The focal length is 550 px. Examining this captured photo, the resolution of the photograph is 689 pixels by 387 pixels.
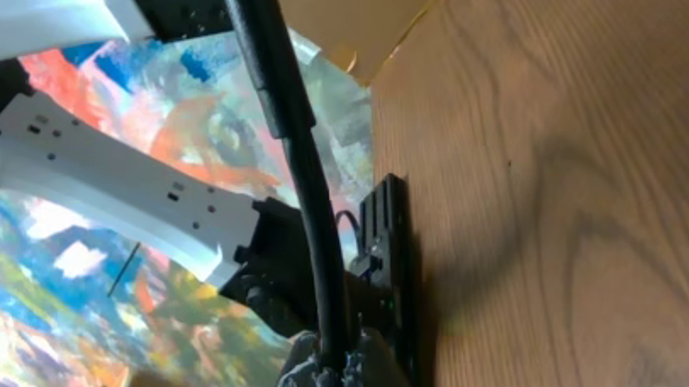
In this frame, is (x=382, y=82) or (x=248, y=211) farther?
(x=382, y=82)

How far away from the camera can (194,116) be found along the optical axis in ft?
3.410

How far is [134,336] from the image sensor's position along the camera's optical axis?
1.482 meters

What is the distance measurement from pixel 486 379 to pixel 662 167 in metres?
0.179

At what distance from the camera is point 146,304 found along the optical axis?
1396 mm

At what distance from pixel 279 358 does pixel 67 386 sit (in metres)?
0.676

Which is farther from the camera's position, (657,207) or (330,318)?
(657,207)

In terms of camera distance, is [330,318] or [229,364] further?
[229,364]

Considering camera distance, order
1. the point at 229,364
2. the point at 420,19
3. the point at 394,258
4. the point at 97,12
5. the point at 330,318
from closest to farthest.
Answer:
the point at 330,318
the point at 97,12
the point at 394,258
the point at 420,19
the point at 229,364

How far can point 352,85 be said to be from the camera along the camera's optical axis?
0.996 meters

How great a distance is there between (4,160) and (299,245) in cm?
21.4

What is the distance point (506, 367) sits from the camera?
37.4cm

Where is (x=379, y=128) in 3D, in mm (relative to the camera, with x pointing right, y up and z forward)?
(51, 97, 818)

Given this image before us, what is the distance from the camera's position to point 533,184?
0.443 m

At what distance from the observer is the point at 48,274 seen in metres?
1.339

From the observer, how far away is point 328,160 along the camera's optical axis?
1086mm

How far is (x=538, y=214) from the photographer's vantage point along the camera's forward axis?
42.2 centimetres

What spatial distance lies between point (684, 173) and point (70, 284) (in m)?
1.382

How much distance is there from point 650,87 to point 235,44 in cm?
72.2

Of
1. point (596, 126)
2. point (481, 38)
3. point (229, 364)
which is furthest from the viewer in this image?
point (229, 364)

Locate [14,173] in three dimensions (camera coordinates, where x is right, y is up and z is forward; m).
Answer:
(-0.223, 0.013, 0.361)

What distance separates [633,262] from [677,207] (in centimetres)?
3.9

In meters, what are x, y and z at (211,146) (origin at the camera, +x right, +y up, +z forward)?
(-0.265, 0.093, 1.082)
